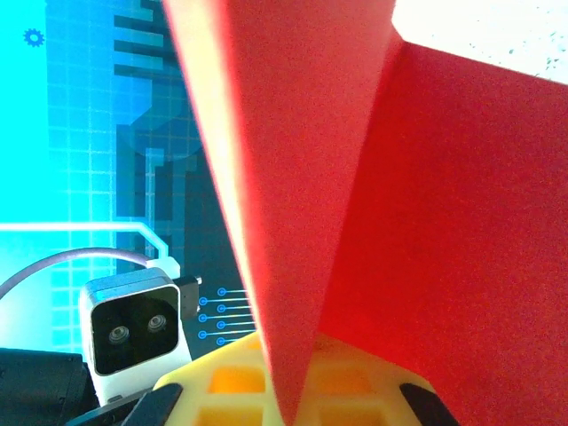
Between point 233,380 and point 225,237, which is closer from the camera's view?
point 233,380

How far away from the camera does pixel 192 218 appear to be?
70.3cm

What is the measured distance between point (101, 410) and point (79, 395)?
0.07 m

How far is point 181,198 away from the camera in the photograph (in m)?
0.69

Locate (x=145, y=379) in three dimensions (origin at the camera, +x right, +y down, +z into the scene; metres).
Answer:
(-0.074, 0.087, 0.184)

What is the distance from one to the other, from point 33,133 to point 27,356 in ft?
1.74

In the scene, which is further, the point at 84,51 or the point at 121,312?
the point at 84,51

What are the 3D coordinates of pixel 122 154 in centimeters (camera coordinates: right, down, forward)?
(-30.9, -11.7, 65.3)

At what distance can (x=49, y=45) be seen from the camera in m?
0.60

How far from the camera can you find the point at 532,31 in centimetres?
20.2

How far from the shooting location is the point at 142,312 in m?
0.17

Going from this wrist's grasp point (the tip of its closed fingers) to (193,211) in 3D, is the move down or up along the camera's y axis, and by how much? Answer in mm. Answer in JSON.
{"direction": "up", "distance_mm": 45}

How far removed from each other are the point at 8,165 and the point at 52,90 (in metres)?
0.15

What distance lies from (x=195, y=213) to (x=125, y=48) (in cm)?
33.2

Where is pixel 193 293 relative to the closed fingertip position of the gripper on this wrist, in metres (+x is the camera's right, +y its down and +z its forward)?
(-0.052, 0.008, 0.100)

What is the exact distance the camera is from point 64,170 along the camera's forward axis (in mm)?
627

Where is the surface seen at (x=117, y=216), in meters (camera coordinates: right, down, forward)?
(-0.322, -0.001, 0.664)

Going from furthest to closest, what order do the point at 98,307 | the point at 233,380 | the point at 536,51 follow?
the point at 536,51, the point at 98,307, the point at 233,380

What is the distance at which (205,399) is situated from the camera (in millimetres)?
59

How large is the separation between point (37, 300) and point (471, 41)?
73.6 cm

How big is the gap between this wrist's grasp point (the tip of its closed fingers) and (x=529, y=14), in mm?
239

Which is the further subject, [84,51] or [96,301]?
[84,51]

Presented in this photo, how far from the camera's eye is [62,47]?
607 millimetres

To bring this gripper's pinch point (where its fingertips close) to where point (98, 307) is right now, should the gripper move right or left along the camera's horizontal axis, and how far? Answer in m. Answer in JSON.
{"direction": "left", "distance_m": 0.085}

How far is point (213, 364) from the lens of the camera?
0.07 m

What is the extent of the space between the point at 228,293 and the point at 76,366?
0.51 m

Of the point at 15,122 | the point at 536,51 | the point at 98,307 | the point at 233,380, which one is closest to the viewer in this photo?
the point at 233,380
